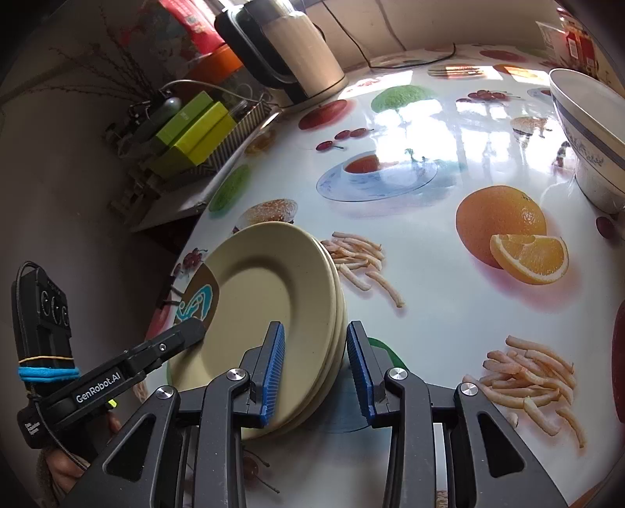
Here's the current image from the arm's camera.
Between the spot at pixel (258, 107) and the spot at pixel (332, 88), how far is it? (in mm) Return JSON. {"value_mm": 202}
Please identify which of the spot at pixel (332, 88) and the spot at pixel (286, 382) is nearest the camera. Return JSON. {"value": "spot at pixel (286, 382)"}
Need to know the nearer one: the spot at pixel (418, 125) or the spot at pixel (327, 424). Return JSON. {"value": "spot at pixel (327, 424)"}
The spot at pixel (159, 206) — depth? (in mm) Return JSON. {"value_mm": 607}
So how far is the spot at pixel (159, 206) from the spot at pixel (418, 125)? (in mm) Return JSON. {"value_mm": 705}
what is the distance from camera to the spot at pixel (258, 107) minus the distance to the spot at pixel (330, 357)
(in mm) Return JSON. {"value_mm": 345}
